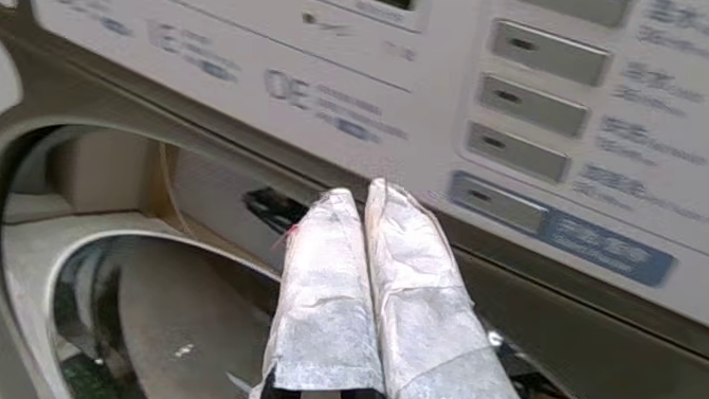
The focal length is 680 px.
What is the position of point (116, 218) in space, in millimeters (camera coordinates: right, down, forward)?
(-135, 11, 382)

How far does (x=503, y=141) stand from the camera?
0.198 meters

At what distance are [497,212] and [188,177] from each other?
159mm

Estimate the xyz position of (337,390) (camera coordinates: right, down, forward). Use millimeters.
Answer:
(-2, 23, 82)

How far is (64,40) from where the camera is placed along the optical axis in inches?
11.12

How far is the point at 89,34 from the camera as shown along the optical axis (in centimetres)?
26.8

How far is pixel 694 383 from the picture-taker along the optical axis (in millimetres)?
215

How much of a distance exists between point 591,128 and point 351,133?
0.247 feet

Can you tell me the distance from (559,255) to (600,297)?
19 mm

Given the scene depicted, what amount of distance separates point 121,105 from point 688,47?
0.711 ft

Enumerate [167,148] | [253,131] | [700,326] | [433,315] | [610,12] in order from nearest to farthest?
[433,315] → [610,12] → [700,326] → [253,131] → [167,148]

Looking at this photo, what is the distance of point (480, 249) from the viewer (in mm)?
227

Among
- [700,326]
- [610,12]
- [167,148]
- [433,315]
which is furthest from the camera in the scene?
[167,148]

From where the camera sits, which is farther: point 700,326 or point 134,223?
point 134,223

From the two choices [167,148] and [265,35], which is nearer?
[265,35]

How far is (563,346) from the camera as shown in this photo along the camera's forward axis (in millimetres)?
235

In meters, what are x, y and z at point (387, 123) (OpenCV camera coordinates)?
(0.011, -0.023, 0.215)

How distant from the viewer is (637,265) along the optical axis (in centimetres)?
20.0

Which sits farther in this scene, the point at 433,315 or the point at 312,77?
the point at 312,77

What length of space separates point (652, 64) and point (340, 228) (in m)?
0.097

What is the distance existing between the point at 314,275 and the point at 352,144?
0.130 metres

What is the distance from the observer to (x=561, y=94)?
181mm

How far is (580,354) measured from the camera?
0.233m
